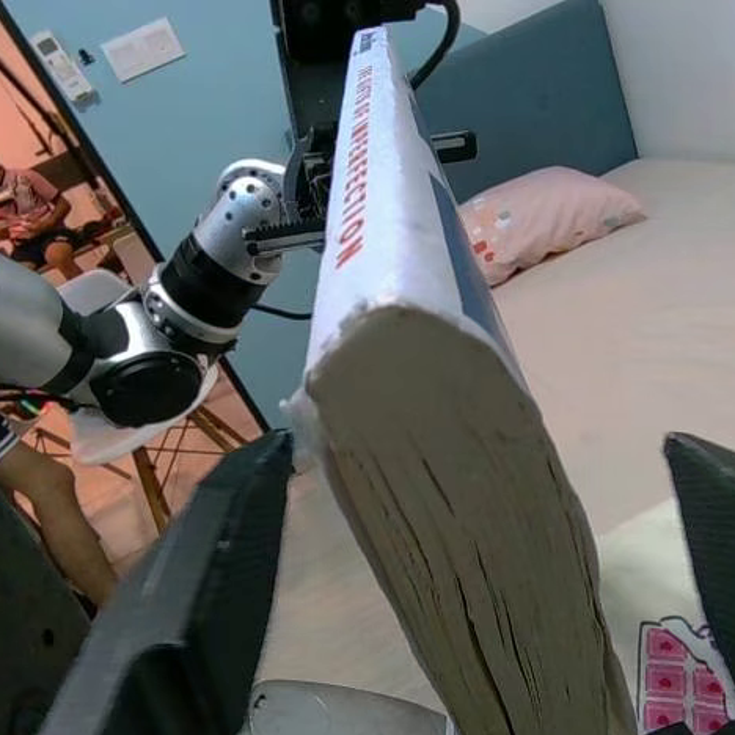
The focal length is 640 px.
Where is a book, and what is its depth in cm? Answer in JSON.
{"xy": [424, 506], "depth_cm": 10.5}
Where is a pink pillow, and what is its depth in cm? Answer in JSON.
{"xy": [550, 211], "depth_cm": 114.1}
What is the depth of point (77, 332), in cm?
40.4
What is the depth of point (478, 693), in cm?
12.4
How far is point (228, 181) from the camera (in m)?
0.401
